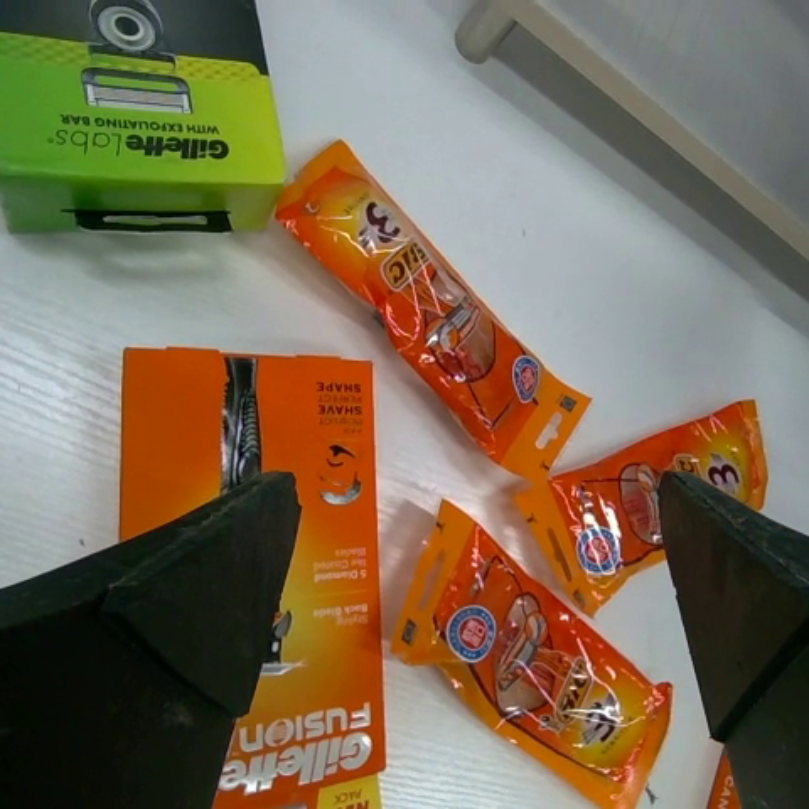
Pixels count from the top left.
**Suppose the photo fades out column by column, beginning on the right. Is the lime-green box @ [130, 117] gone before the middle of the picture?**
no

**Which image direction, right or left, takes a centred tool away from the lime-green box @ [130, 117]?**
right

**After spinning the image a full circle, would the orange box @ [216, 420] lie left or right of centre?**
left

